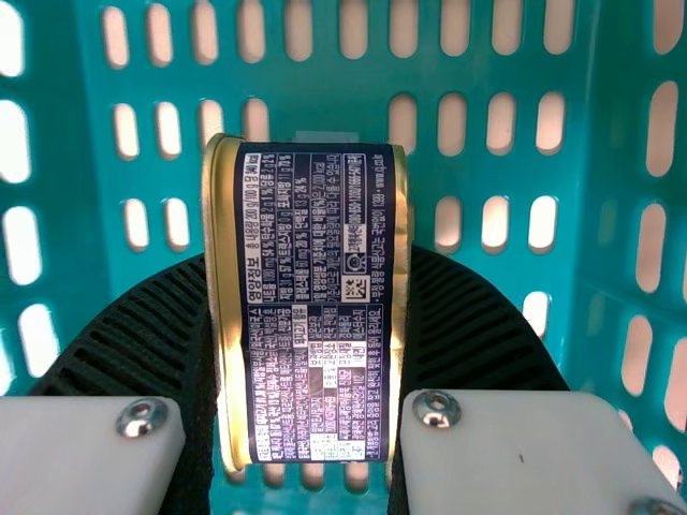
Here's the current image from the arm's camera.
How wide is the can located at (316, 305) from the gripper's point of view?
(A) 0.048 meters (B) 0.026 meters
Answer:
(A)
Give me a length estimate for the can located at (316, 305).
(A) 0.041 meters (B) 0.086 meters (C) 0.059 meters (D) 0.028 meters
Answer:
(B)
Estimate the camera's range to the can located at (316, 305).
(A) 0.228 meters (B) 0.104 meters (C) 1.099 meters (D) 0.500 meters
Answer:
(B)
